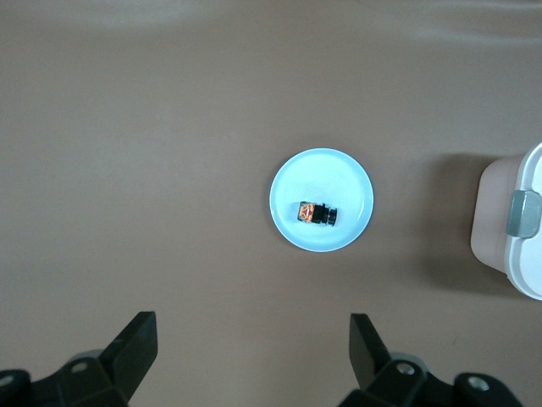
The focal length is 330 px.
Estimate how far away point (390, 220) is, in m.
0.608
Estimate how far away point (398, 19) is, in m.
0.587
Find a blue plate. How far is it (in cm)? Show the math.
Location: (318, 175)
Edges: (269, 200), (373, 200)
Span in pixels = 373 − 269 = 104 px
Actual span ≈ 18.6 cm
Depth = focal length × actual span ÷ span in pixels = 330 × 18.6 ÷ 104 = 59.0 cm
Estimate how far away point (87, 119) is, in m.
0.597
